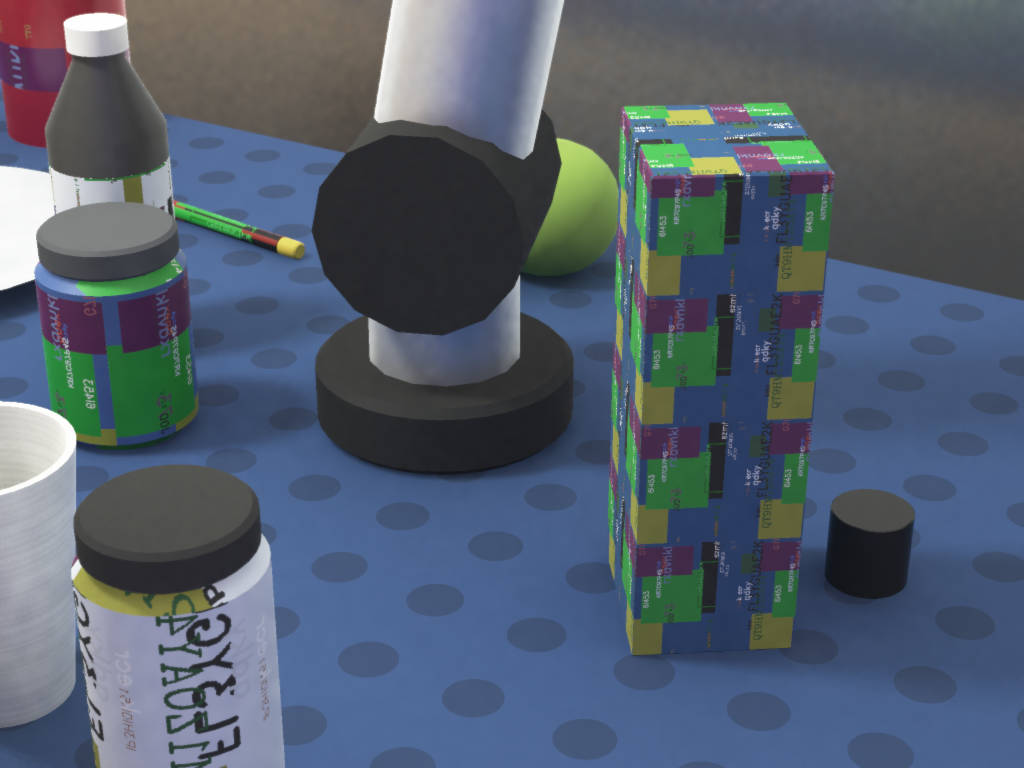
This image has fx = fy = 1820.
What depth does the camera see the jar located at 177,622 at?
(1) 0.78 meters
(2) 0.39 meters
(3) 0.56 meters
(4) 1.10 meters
3
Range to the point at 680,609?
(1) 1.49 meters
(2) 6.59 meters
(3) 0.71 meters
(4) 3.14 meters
3
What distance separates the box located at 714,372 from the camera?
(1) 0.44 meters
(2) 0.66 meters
2
